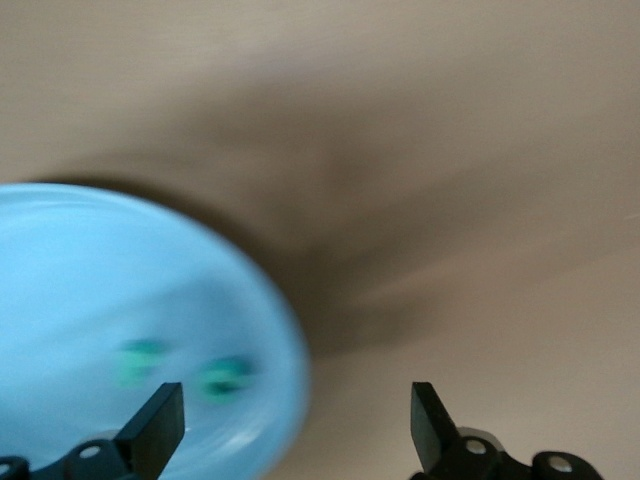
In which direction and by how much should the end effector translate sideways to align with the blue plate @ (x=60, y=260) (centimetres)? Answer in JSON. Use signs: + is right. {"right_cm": -10.9}
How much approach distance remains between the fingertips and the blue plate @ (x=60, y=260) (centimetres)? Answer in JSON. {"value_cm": 1.5}
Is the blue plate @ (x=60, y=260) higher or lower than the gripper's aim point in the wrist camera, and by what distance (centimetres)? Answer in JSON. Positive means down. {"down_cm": -5.4}
